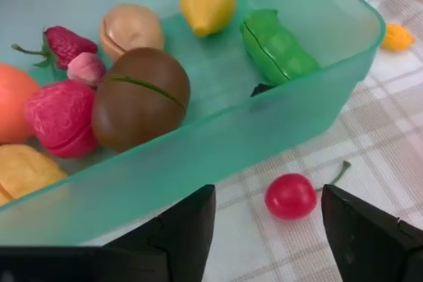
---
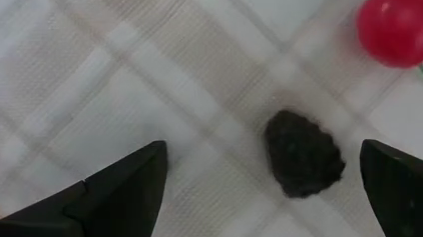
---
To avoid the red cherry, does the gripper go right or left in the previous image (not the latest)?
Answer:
left
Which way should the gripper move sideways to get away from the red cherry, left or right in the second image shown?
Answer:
left
